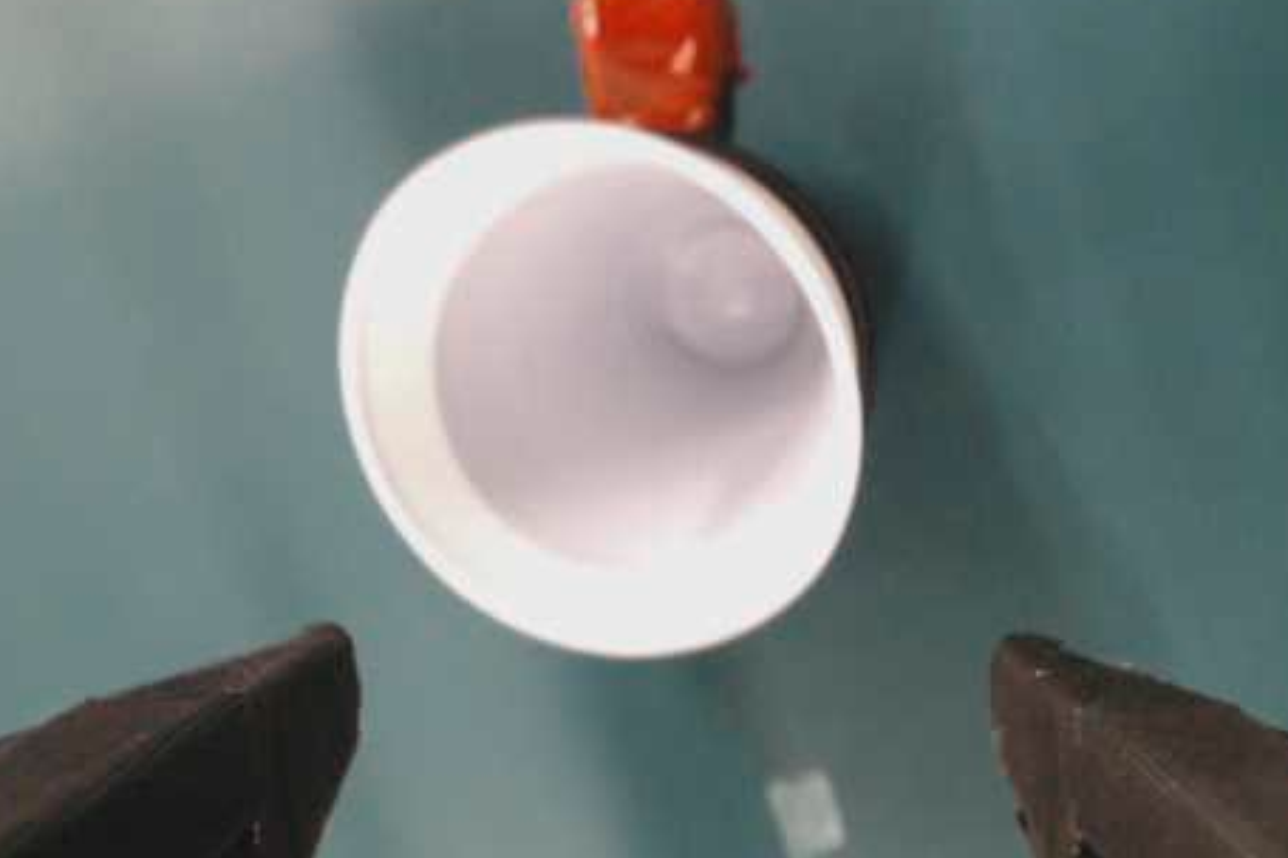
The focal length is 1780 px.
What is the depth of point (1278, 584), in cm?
34.3
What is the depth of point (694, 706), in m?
0.36
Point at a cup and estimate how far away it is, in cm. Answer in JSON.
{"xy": [607, 383], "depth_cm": 32.4}
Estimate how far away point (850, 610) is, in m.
0.35
